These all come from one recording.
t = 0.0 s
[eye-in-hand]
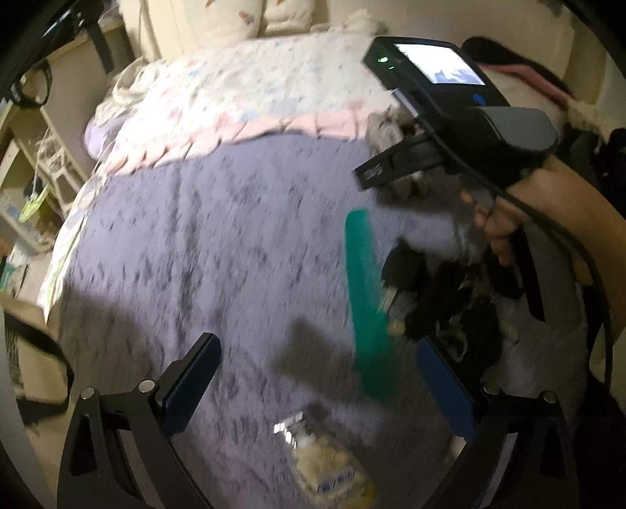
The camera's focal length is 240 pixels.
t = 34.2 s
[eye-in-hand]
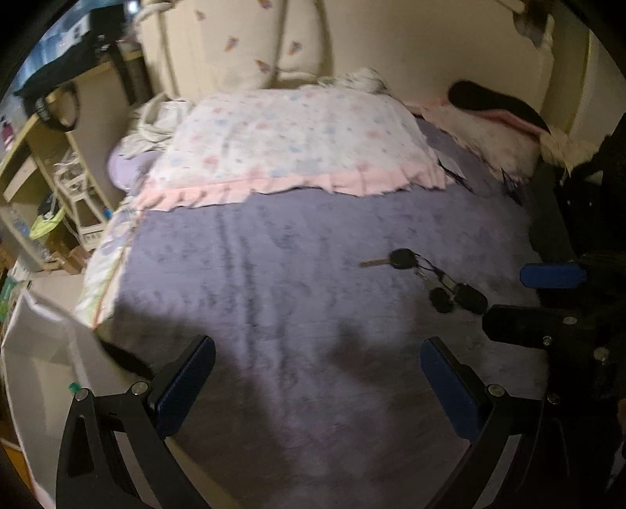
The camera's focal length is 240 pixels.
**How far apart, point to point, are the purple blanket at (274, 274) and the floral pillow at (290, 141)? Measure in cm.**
27

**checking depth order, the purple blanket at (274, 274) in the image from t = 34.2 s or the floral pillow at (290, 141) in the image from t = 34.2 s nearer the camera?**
purple blanket

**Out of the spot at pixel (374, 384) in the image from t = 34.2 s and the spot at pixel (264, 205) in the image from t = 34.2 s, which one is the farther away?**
spot at pixel (264, 205) in the image from t = 34.2 s

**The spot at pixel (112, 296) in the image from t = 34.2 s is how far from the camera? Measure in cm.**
28

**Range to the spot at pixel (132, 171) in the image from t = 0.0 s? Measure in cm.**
29

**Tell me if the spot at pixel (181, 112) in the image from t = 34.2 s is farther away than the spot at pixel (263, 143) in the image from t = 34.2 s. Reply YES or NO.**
YES

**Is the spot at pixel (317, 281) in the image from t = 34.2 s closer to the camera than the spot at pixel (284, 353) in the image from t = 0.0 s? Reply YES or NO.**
NO

